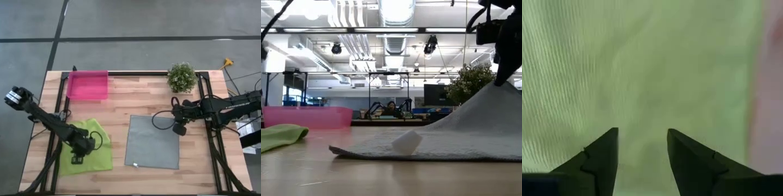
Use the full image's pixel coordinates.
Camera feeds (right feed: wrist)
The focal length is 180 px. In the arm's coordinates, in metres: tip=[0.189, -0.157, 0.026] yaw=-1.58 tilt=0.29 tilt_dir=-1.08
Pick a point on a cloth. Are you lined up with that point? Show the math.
Cloth: pixel (585, 67)
Spot straight below the gripper: (632, 123)
Offset right in the picture ≈ -0.030 m
Offset up in the picture ≈ 0.040 m
Picture right, in the arm's axes = (cos(yaw), sin(yaw)) = (cos(-1.58), sin(-1.58)) = (-0.009, -1.000)
Picture up, in the arm's axes = (-sin(yaw), cos(yaw)) = (1.000, -0.009)
Move = offset right × picture right + offset up × picture up = -0.030 × (-0.009, -1.000) + 0.040 × (1.000, -0.009) = (0.040, 0.030) m
Goal = tip + move = (0.189, -0.157) + (0.040, 0.030) = (0.229, -0.127) m
Distance to move = √(0.040² + 0.030²) = 0.050 m
Lined up (within 0.02 m)? 0.050 ≥ 0.02, so no
